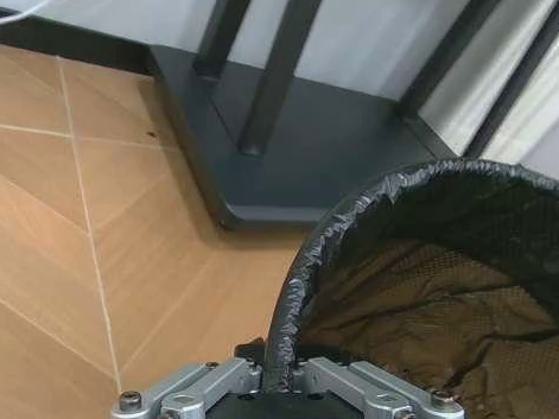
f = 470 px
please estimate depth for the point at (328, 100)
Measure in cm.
101.5cm
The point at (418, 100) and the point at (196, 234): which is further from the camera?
The point at (418, 100)
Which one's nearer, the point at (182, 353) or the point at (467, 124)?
The point at (182, 353)
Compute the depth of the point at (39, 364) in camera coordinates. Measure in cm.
42.3cm
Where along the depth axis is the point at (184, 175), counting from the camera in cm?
74.8cm
